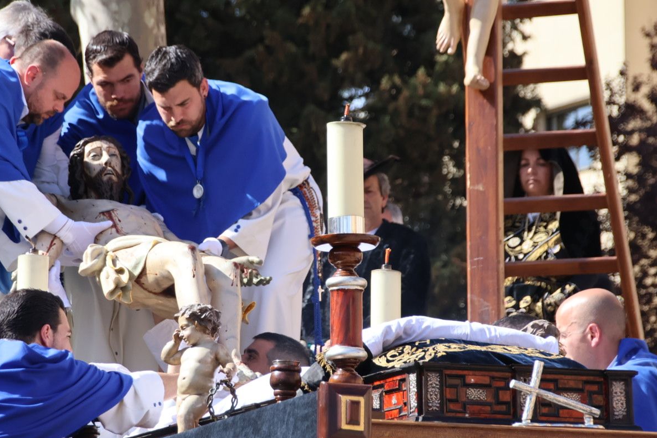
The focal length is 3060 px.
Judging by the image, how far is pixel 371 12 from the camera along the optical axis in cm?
2904

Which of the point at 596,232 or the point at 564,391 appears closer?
the point at 564,391

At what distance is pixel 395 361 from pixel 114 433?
66.3 inches

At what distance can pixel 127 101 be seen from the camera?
13.6m

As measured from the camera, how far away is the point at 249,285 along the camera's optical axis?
12.7 metres

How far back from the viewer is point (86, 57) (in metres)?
13.6

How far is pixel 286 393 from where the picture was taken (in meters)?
7.64

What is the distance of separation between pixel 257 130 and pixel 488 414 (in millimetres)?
5908

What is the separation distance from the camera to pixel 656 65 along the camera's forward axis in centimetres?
3036

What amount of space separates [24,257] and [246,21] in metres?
18.6

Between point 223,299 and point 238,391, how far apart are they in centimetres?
219

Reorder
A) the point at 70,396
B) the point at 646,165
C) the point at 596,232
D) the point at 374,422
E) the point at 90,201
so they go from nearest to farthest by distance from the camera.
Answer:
1. the point at 374,422
2. the point at 70,396
3. the point at 90,201
4. the point at 596,232
5. the point at 646,165

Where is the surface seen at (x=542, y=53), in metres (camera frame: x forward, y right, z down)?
(41.23, 2.88, -2.23)

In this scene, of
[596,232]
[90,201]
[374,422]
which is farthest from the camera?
[596,232]

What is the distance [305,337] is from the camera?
16.0 m

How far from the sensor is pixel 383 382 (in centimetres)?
822

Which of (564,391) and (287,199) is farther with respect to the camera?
(287,199)

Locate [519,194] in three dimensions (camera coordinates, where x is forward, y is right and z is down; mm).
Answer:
(17908, 1118, -146)

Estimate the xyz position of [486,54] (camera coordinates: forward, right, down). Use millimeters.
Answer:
(16874, 870, -905)

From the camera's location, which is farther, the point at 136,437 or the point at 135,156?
the point at 135,156

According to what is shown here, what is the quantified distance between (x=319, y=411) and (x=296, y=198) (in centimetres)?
746

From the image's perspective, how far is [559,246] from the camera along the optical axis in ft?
57.6

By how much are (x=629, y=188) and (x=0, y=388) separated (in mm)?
19951
